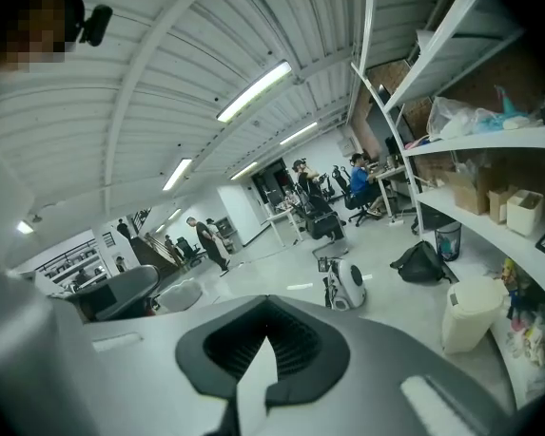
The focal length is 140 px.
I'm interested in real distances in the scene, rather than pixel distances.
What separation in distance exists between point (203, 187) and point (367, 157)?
16.381 ft

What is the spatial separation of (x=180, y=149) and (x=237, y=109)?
1.50 m

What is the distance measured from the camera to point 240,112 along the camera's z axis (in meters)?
2.30

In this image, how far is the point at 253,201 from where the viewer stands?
5.11 m

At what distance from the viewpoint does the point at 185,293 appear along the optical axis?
215.5cm

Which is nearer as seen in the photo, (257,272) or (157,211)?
(257,272)

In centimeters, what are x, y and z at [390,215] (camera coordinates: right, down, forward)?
(193.2, -7.1, 200.3)

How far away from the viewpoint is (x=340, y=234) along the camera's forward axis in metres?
2.22

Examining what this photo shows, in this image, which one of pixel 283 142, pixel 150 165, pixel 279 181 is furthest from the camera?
pixel 279 181

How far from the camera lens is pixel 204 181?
455.0 centimetres

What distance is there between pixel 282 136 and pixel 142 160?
3.52 meters

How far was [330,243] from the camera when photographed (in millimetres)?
2246

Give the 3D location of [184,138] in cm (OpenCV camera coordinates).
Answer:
(-154.9, -145.4, 218.2)

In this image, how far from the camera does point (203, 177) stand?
417.4 centimetres

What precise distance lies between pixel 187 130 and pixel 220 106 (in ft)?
2.21

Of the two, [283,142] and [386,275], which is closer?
[386,275]

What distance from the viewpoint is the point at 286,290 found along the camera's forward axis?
1.63 metres

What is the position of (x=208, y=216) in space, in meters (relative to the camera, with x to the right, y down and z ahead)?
(-2.173, -0.081, 4.681)

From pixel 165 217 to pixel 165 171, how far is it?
283.5 centimetres

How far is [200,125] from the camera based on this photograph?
210.9 cm

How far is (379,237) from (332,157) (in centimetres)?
344.6

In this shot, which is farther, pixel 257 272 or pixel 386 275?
pixel 257 272

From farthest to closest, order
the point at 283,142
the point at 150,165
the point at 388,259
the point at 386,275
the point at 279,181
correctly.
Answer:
the point at 279,181 > the point at 283,142 > the point at 150,165 > the point at 388,259 > the point at 386,275
